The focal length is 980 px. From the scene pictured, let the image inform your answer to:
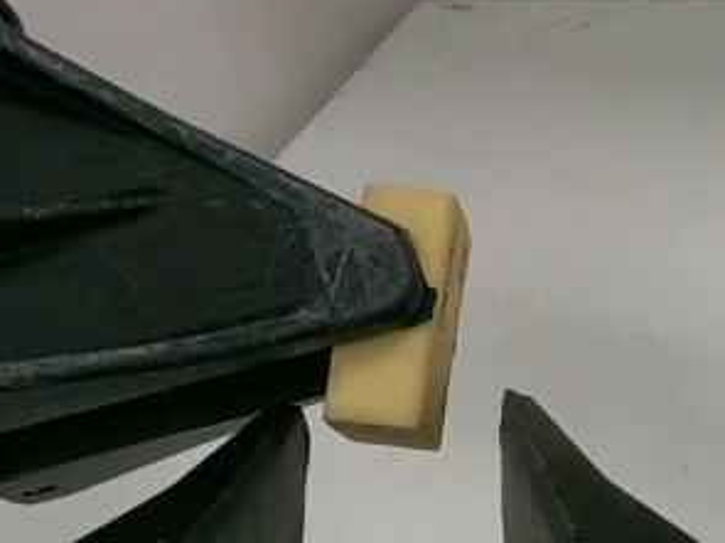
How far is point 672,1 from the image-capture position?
66.5 cm

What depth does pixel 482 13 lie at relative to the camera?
0.790 metres

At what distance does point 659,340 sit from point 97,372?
1.293 feet

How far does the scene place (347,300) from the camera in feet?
0.392

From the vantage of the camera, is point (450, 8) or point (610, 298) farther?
point (450, 8)

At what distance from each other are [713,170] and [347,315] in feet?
1.516

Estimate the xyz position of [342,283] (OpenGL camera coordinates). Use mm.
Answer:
(-2, -2, -120)

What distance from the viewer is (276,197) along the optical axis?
0.409ft

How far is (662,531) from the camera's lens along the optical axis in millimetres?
89

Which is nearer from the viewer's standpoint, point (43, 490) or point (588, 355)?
point (43, 490)

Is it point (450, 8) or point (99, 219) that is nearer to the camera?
point (99, 219)

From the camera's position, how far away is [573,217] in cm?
56.3

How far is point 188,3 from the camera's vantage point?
2.510ft

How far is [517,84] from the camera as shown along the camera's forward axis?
691 millimetres

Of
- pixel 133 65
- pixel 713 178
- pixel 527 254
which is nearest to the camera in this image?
pixel 713 178

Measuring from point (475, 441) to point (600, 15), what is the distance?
0.364 meters

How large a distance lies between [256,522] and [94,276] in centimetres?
3.9

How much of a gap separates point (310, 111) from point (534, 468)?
76.1 centimetres

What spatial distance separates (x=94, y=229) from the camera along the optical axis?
5.00 inches

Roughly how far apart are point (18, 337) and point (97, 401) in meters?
0.012

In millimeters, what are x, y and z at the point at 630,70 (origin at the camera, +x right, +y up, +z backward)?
(178, 133, -635)

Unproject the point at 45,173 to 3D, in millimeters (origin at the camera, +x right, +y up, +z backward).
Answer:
(-41, 13, -130)

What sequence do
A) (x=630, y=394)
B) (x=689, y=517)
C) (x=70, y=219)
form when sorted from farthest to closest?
(x=630, y=394), (x=689, y=517), (x=70, y=219)
